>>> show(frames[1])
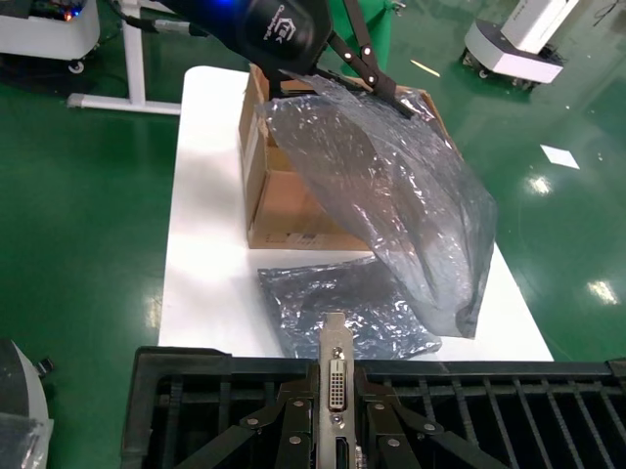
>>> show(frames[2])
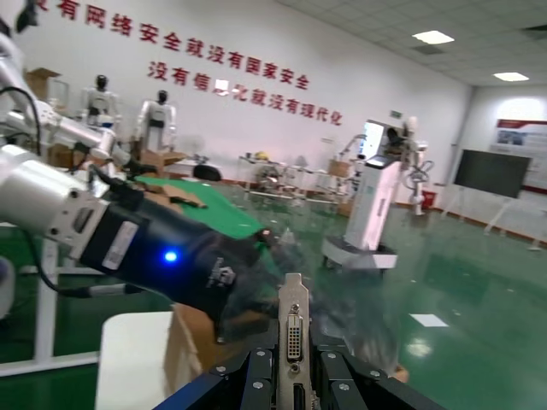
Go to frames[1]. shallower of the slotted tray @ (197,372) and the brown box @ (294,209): The slotted tray.
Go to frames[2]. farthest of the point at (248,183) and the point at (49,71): The point at (248,183).
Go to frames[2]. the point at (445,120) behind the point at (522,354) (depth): 531 centimetres.
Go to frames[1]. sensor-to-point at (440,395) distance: 38 centimetres.
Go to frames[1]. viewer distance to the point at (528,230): 201 centimetres.
